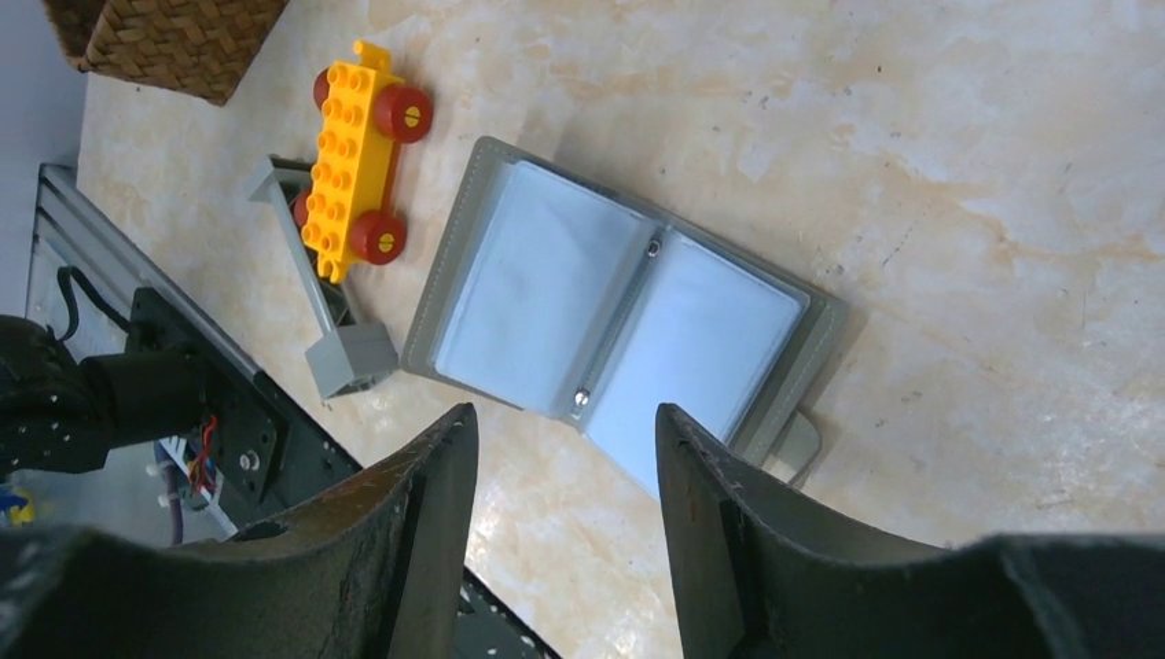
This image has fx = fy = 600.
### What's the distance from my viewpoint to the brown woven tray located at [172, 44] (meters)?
About 0.331m.

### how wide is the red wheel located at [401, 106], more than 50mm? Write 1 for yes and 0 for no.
0

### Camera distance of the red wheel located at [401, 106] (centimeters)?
About 28.3cm.

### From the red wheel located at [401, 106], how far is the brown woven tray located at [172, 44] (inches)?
About 6.4in.

